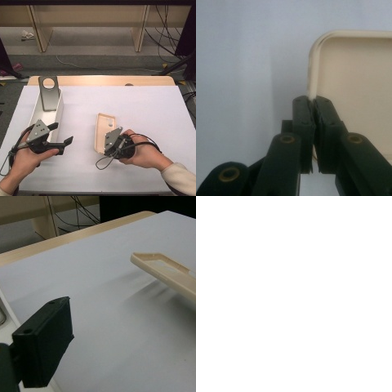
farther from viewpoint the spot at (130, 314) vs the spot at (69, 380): spot at (130, 314)
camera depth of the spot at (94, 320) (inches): 10.0
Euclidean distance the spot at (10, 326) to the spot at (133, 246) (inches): 11.9
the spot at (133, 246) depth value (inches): 16.5
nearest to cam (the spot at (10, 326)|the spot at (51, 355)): spot at (51, 355)
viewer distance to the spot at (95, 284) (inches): 12.5
